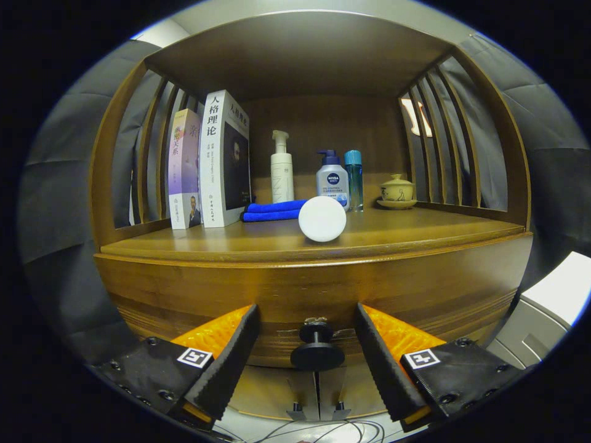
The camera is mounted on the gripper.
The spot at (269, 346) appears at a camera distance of fourteen centimetres.
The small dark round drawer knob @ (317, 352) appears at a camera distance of nine centimetres.
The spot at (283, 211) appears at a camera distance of thirty-two centimetres.
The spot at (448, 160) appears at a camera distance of twenty-nine centimetres.
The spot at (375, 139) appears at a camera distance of forty-six centimetres.
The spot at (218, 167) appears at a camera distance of twenty-seven centimetres.
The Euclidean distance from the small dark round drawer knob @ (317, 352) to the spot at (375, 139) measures fifty-three centimetres.
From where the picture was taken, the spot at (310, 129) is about forty-six centimetres away.
